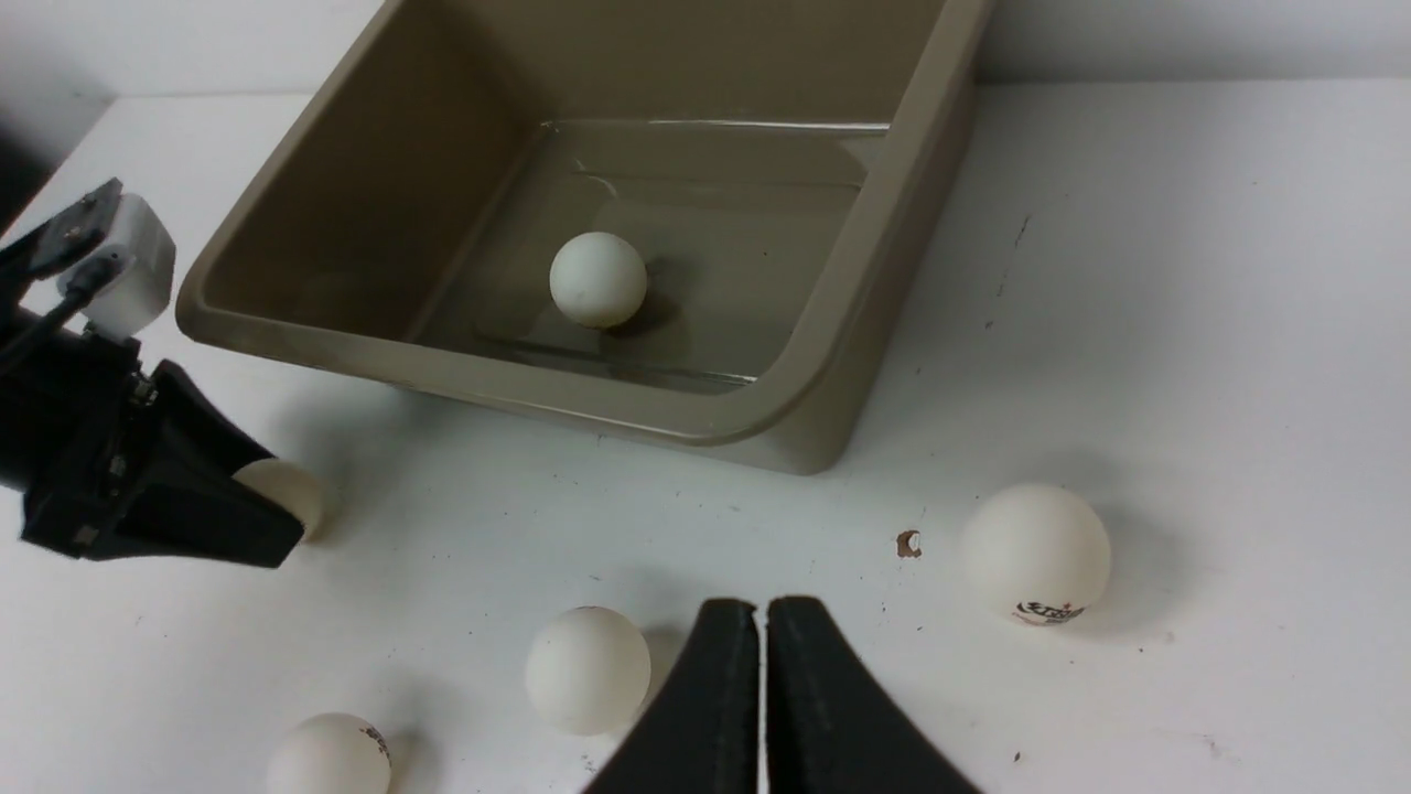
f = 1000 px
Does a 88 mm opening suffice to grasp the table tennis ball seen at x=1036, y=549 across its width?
Yes.
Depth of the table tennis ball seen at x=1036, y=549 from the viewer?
About 271 mm.
